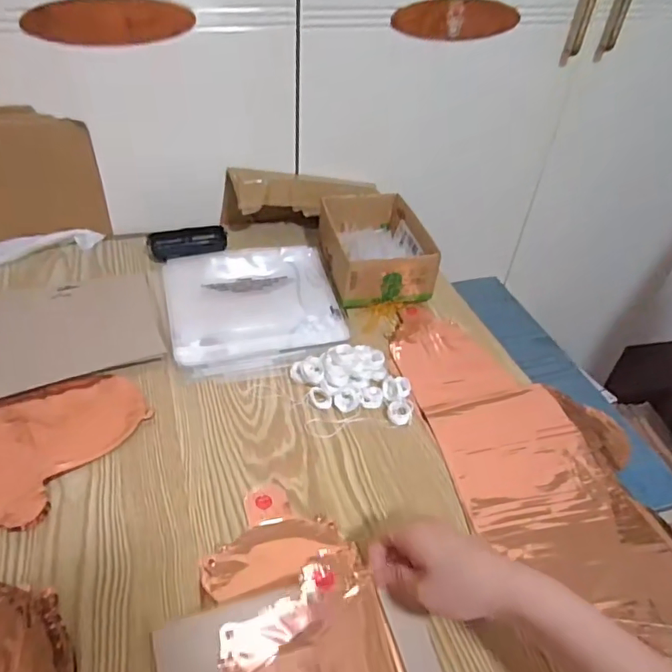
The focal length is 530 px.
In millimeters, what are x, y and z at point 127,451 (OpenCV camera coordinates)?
(-204, 114, 503)

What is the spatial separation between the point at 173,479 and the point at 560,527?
0.357m

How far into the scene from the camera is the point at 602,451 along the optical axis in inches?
21.70

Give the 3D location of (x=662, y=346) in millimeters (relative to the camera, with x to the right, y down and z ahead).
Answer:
(765, 28, 1257)

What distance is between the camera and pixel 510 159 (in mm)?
1016

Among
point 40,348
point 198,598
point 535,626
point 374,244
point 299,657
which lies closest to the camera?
point 535,626

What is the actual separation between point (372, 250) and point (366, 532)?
0.425 meters

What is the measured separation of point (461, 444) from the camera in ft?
1.734

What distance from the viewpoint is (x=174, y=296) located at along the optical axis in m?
0.677

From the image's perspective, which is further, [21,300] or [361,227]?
[361,227]

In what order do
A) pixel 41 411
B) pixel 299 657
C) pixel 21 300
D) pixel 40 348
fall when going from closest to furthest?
pixel 299 657, pixel 41 411, pixel 40 348, pixel 21 300

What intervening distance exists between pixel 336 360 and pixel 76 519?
0.295m

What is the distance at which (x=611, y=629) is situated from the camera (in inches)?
12.15

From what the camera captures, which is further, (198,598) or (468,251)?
(468,251)

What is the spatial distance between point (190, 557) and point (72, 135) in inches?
23.03

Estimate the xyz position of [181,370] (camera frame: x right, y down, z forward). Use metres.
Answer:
(-0.174, 0.039, 0.585)

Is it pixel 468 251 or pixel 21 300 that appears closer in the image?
pixel 21 300

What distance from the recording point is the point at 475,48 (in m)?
0.939

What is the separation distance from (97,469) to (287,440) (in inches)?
7.14

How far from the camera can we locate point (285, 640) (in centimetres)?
35.8

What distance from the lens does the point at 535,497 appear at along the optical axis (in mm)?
494

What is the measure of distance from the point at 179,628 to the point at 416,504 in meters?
0.225

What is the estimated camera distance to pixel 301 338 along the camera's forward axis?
2.108 feet
